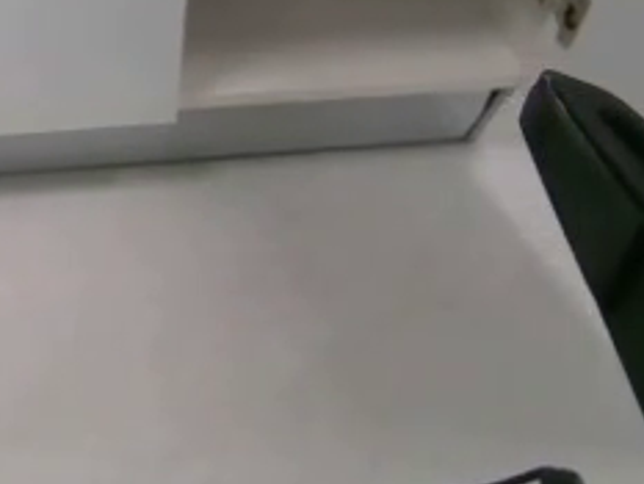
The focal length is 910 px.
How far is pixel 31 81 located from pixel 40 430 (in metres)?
0.31

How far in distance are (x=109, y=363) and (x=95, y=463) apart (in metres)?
0.09

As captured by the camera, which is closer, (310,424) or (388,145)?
(310,424)

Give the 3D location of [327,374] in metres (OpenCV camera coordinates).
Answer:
(0.002, 0.118, 0.854)

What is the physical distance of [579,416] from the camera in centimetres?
88.1

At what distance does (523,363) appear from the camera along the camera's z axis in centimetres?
90.3

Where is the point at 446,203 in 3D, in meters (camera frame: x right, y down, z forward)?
(0.125, -0.043, 1.002)

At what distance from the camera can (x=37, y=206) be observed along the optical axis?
0.90m

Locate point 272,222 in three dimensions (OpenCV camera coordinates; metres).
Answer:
(-0.052, -0.020, 0.944)

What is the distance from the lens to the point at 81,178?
930 mm

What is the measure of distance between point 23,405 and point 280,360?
23.4 cm

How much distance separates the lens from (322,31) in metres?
0.96

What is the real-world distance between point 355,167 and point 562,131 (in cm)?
88.3

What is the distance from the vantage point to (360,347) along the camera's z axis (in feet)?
2.89

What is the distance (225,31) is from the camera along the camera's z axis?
0.94 m

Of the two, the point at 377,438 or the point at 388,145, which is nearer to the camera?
the point at 377,438

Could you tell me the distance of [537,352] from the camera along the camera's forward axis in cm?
91.4

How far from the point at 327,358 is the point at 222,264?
0.14 meters

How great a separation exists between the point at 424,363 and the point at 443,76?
0.954 ft

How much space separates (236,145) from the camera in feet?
3.22
